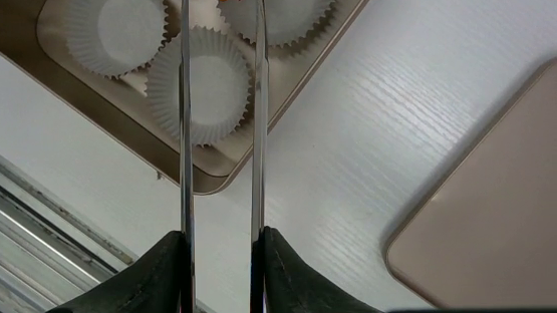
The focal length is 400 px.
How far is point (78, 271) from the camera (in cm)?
33.9
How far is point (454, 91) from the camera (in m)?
0.258
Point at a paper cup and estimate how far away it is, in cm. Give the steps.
Location: (113, 18)
Edges: (64, 21), (165, 21)
Span in the image = 165 - 64 = 101 px
Physical span ≈ 6.7 cm
Distance from the camera = focal length * physical span / span in the image = 400 * 6.7 / 101 = 26.5 cm
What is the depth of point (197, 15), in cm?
27.0
